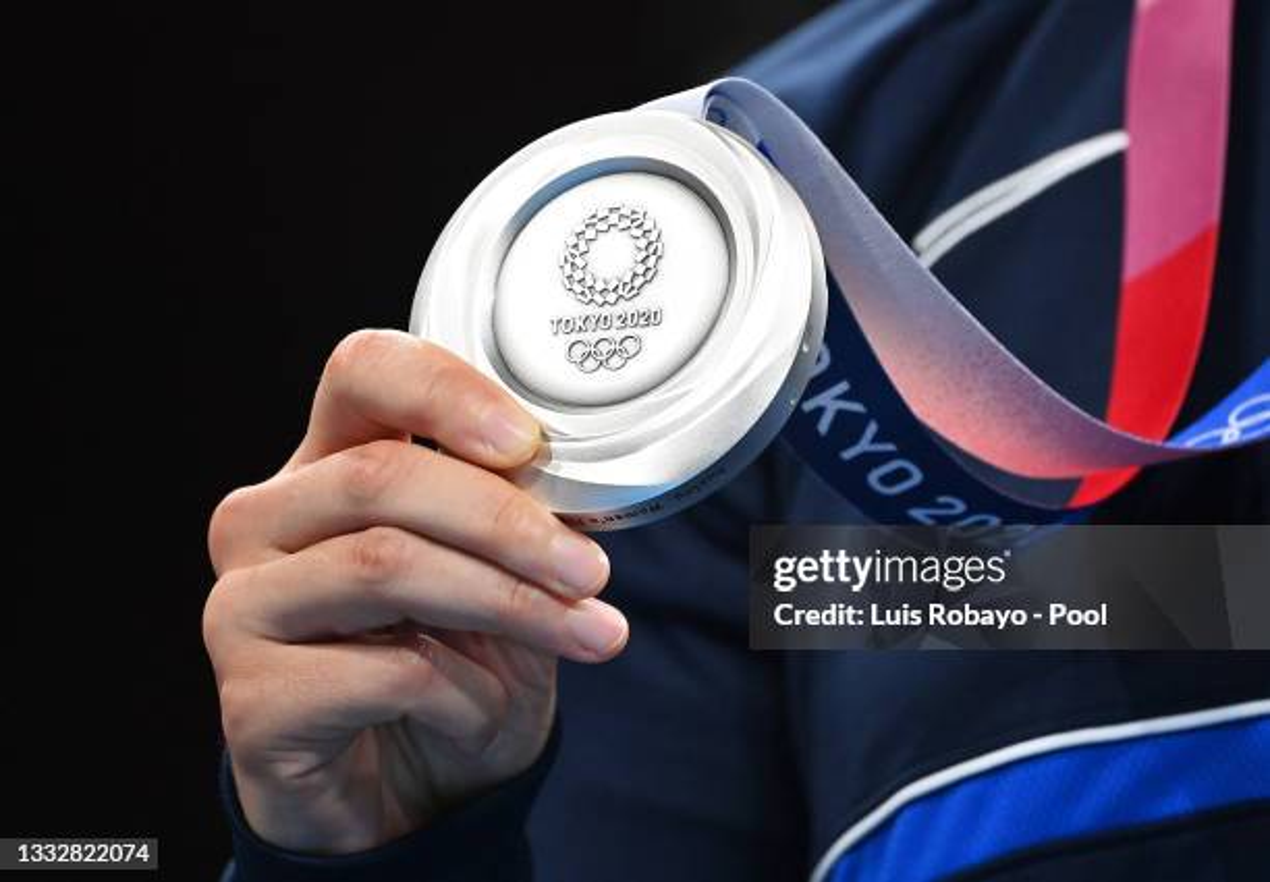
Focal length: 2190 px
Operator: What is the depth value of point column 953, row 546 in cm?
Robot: 57.0
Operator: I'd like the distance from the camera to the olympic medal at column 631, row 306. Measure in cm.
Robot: 44.8
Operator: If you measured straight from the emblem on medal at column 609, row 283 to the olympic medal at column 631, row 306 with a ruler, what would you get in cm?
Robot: 0.7
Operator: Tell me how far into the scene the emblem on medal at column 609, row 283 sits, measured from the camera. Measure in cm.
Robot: 45.1
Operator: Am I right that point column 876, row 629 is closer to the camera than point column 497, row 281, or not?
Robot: No
